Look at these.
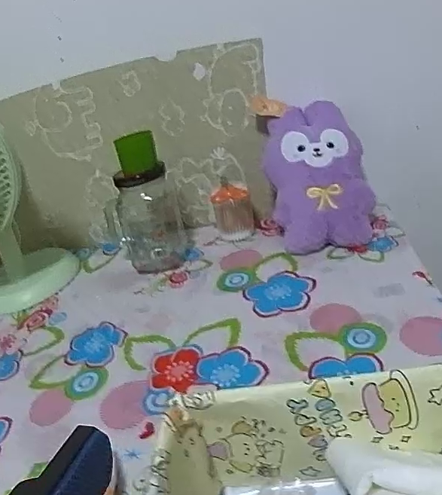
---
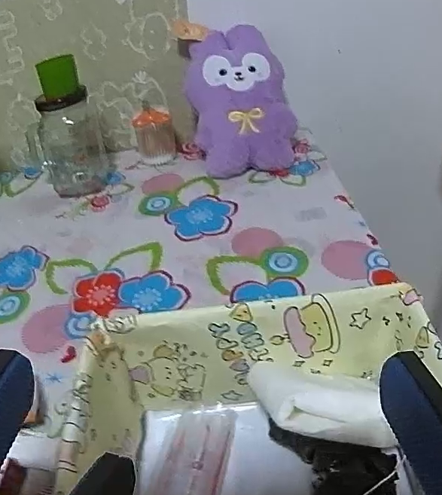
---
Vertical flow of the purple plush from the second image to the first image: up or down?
Down
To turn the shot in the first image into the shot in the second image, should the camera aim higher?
No
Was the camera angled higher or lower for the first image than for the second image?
Higher
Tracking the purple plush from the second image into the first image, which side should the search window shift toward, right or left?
Right
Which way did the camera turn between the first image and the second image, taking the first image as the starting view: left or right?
Right
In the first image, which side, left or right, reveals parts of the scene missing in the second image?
Left
